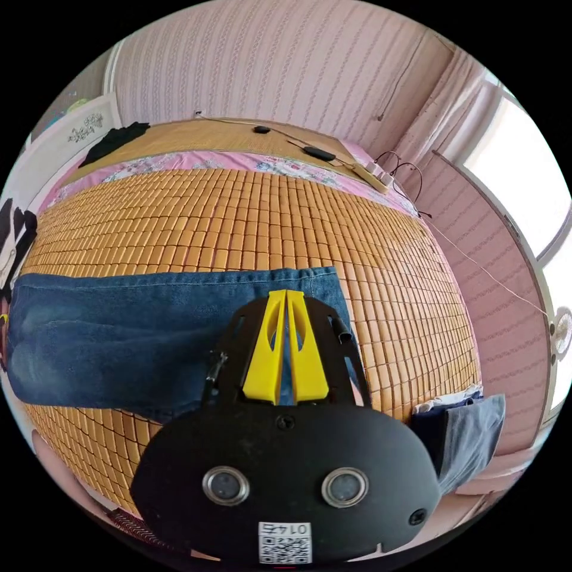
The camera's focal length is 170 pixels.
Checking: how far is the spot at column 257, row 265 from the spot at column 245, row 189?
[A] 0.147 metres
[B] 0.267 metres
[B] 0.267 metres
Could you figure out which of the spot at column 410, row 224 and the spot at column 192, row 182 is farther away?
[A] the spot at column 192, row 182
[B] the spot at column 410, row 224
[B] the spot at column 410, row 224
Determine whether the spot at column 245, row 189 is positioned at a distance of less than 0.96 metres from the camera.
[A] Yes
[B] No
[A] Yes
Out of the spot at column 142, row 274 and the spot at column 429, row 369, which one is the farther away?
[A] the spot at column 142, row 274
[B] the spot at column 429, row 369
[B] the spot at column 429, row 369
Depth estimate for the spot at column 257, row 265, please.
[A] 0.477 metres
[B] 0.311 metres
[B] 0.311 metres
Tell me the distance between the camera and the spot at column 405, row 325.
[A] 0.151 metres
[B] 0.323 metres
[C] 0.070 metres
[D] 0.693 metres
[B] 0.323 metres
